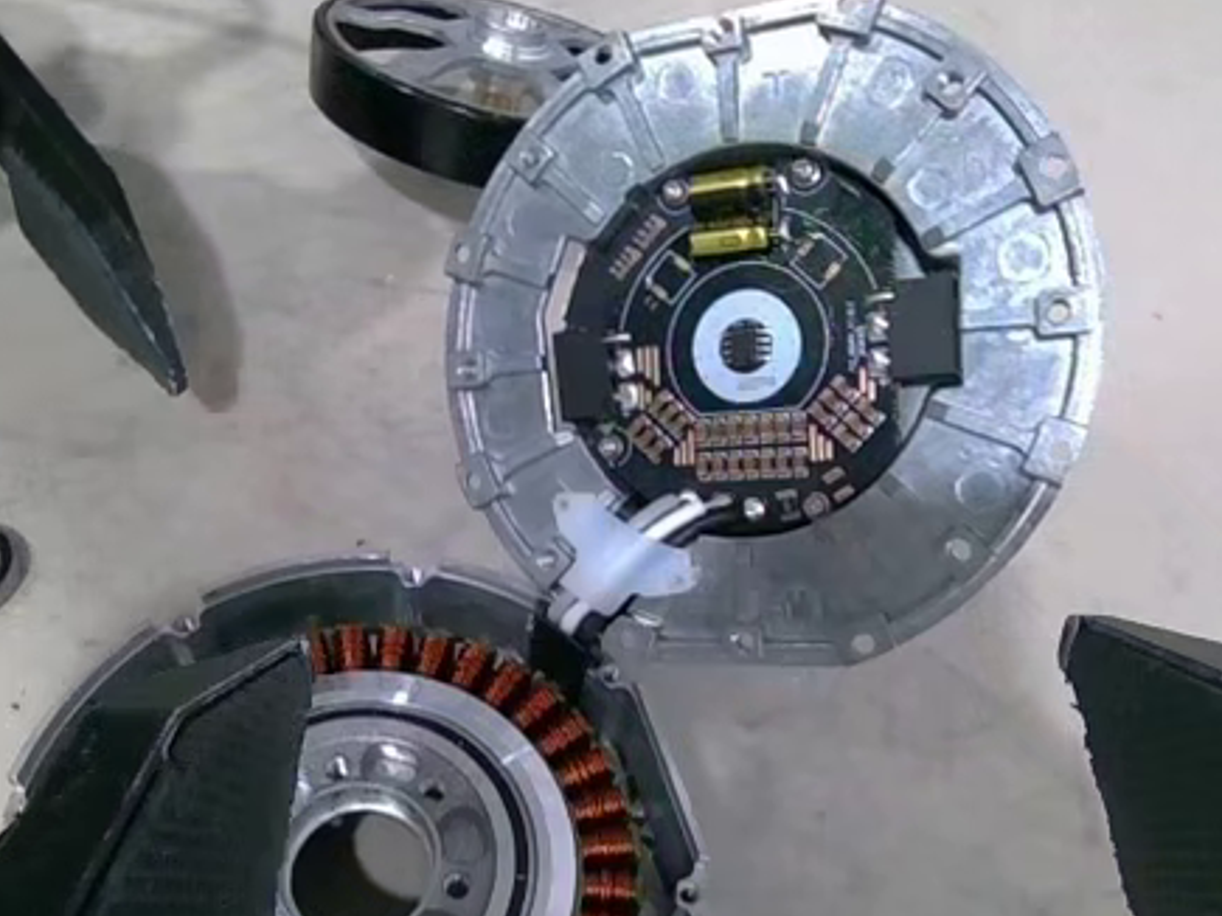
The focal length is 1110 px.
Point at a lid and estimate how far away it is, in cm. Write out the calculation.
Location: (776, 332)
Edges: (775, 4), (775, 661)
Size in pixels = 661 − 4 = 657 px
Actual size ≈ 8.9 cm
Depth = focal length × actual size / size in pixels = 1110 × 8.9 / 657 = 15.0 cm
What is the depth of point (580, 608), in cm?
16.5
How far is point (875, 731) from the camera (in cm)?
19.6
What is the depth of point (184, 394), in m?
0.220
